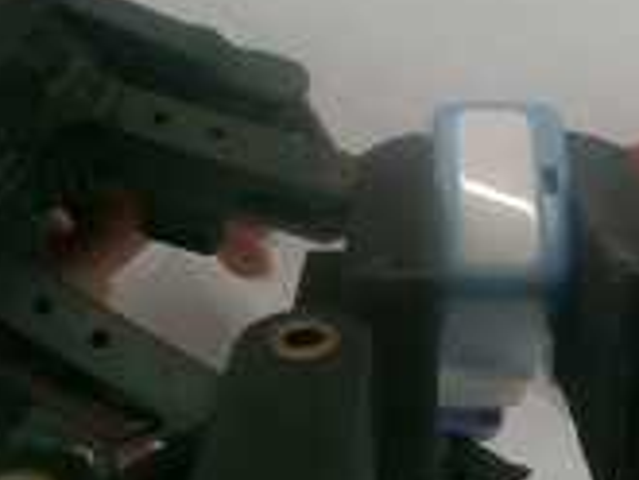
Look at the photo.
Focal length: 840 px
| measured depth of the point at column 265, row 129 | 154 millimeters |
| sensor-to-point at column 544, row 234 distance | 86 millimeters |
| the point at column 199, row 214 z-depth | 172 millimeters |
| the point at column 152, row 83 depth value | 160 millimeters |
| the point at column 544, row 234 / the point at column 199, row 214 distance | 98 millimeters |
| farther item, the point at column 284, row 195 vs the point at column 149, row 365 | the point at column 284, row 195 |
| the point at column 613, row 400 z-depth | 75 millimeters |
